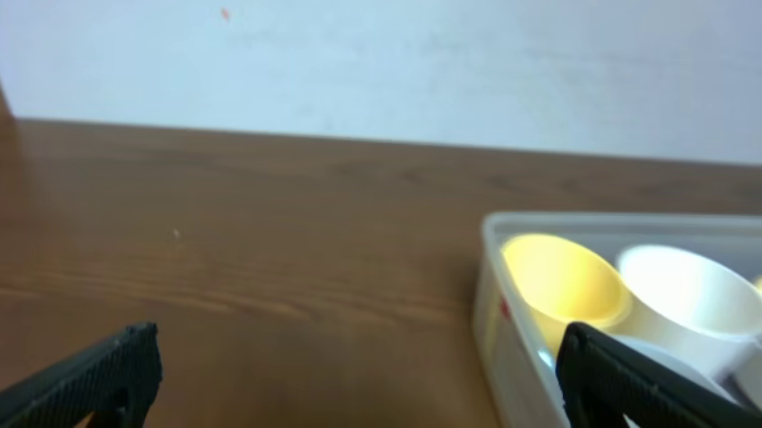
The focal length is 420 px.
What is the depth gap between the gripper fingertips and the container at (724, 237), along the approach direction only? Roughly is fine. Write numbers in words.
Nineteen centimetres.

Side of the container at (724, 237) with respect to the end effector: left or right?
Right.

